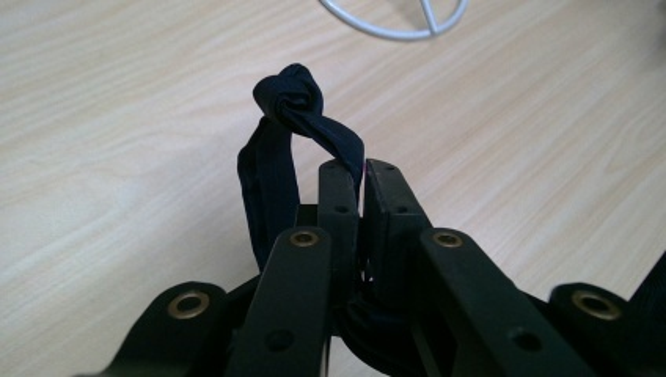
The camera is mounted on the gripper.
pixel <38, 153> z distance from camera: 18cm
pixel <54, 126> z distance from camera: 18cm
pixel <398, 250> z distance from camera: 9cm
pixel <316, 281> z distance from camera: 6cm
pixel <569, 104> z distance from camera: 27cm
